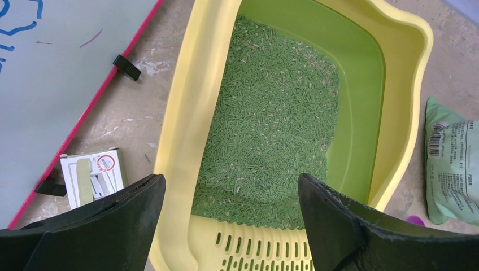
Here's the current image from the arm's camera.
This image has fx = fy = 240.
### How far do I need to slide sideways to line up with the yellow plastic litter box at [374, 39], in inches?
7.3 right

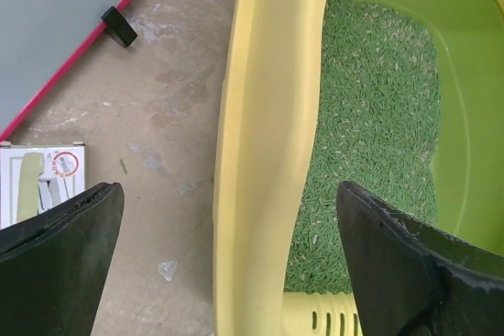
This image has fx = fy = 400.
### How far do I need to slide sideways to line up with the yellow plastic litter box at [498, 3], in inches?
8.4 right

